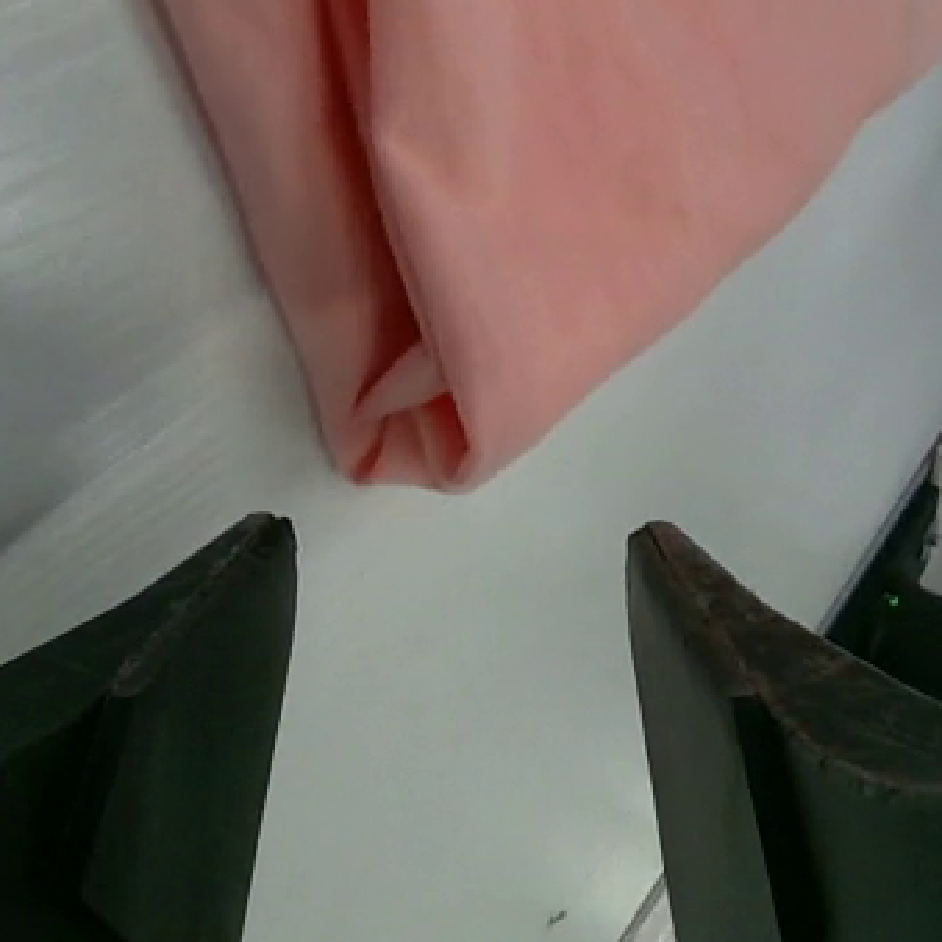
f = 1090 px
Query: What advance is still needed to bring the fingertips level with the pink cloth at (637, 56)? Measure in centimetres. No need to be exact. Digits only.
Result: 8
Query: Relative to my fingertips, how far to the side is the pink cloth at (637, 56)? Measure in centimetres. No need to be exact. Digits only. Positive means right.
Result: 3
